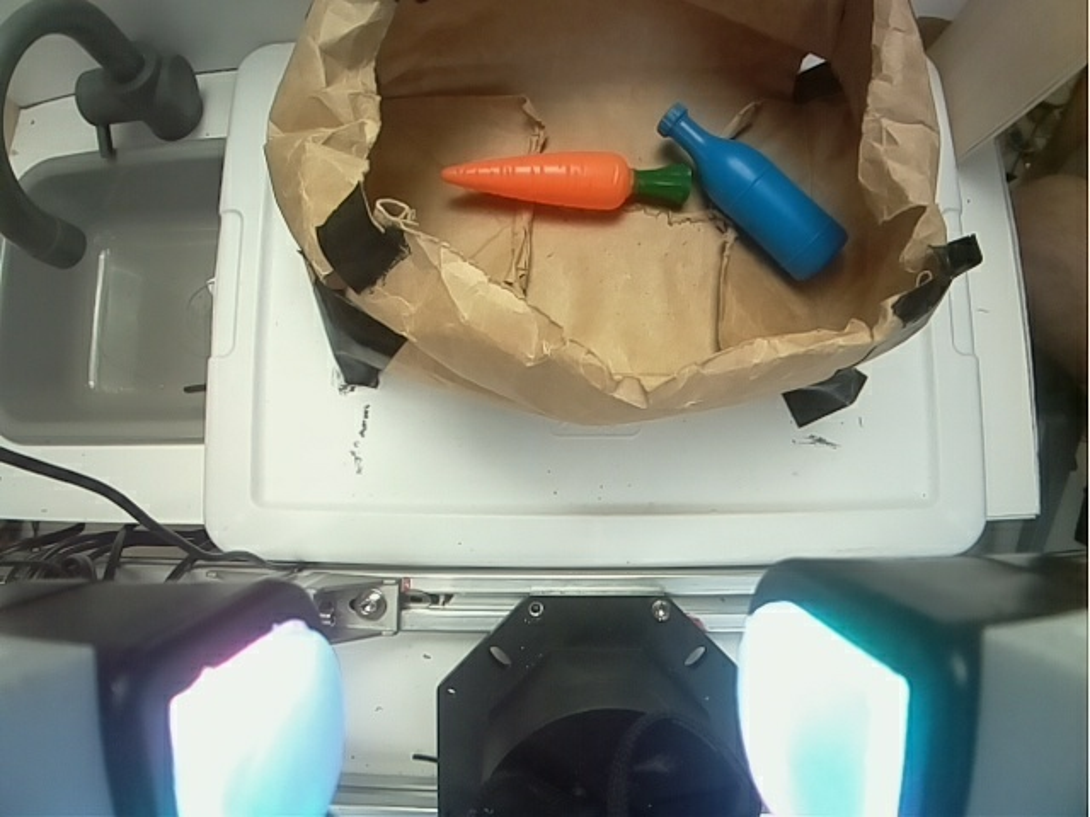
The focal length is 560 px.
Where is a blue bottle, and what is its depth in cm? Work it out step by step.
Location: (743, 182)
Opposite edges: (665, 114), (828, 261)
Span in the image = sqrt((828 - 665)**2 + (261 - 114)**2) = 219 px
Real span ~ 10.9 cm
Distance from the camera = focal length * real span / span in the image = 560 * 10.9 / 219 = 27.9 cm
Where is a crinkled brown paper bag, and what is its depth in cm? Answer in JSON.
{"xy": [637, 314], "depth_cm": 29.7}
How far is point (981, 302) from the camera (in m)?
0.296
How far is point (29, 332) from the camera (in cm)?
32.2
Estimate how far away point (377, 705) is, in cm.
28.7
